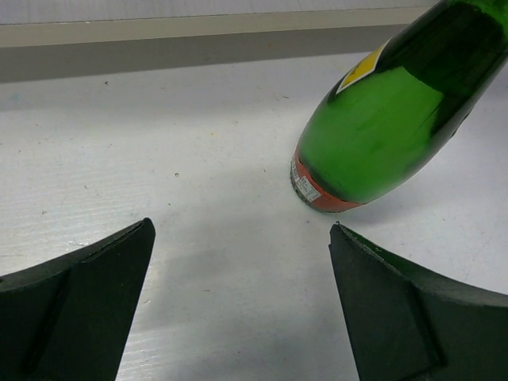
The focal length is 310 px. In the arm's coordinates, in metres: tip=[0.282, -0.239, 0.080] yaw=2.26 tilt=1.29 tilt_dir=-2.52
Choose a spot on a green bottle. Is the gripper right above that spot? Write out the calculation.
Green bottle: pixel (395, 109)
Where the gripper would land: (223, 256)
Error right in the image: about 0.060 m
Error up in the image: about 0.046 m
Image right, in the arm's axes = (cos(yaw), sin(yaw)) = (cos(2.26), sin(2.26)) = (-0.636, 0.772)
Image up, in the arm's axes = (-sin(yaw), cos(yaw)) = (-0.772, -0.636)
Move = error right * image right + error up * image up = 0.060 * (-0.636, 0.772) + 0.046 * (-0.772, -0.636) = (-0.074, 0.017) m
Target = tip + move = (0.282, -0.239) + (-0.074, 0.017) = (0.208, -0.222) m
Length of the move = sqrt((-0.074)^2 + 0.017^2) = 0.076 m
Lined up (within 0.02 m)? 0.076 >= 0.02, so no
